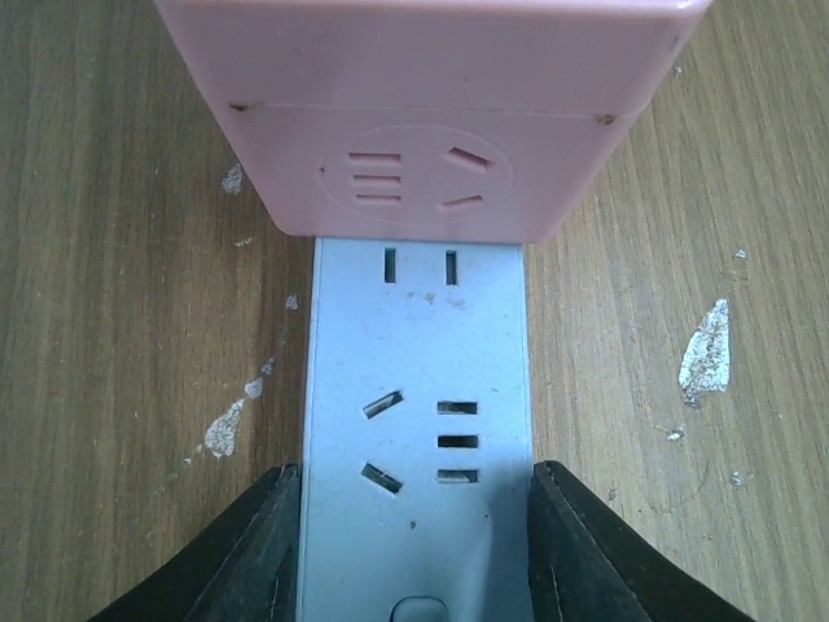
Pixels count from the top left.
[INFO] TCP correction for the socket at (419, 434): right: 0.0 cm, up: 1.1 cm
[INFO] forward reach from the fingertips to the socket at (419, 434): 0.5 cm
